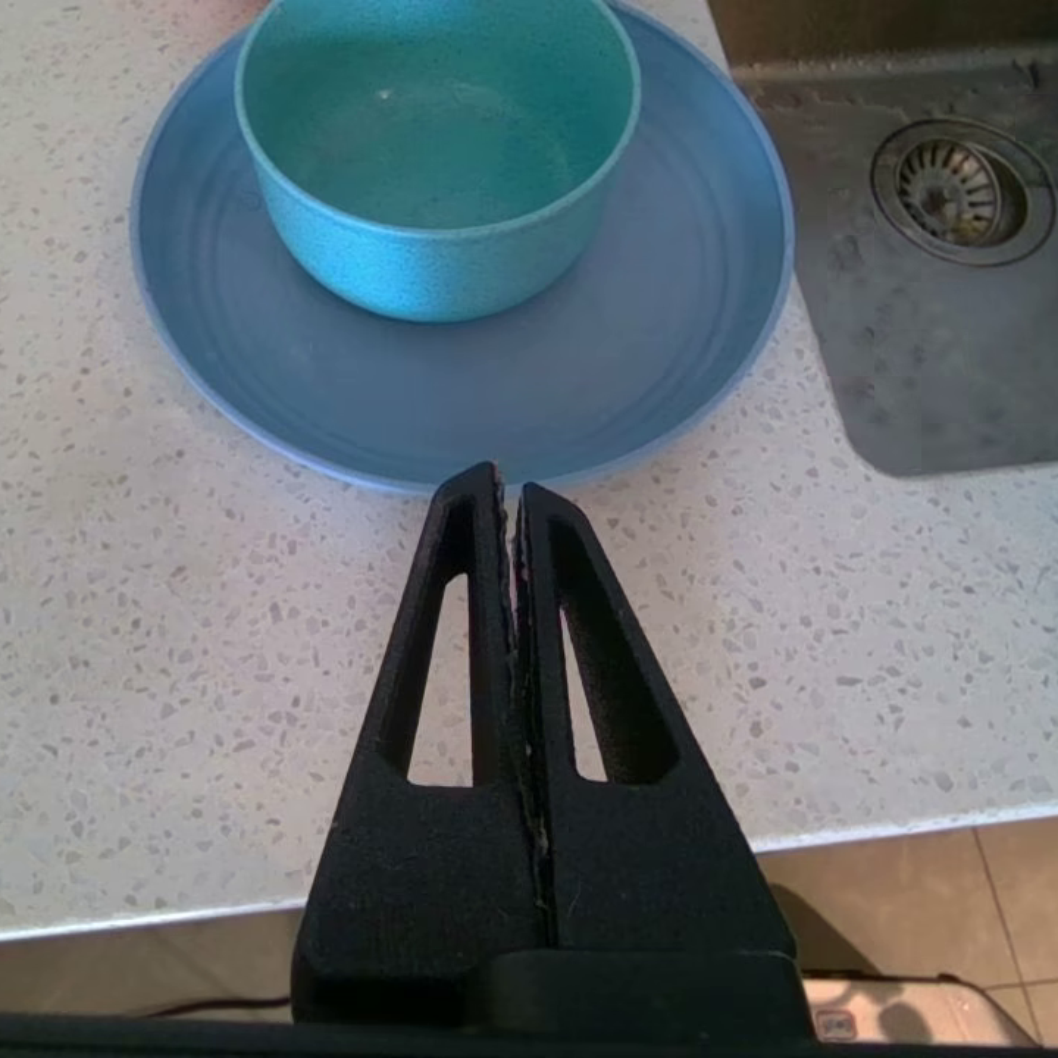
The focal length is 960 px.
Would cropping away the right half of this picture keep the drain strainer in view?
[A] no
[B] yes
Answer: A
Sharing only one half of the picture, right or left, which half would mostly leave out the drain strainer?
[A] right
[B] left
Answer: B
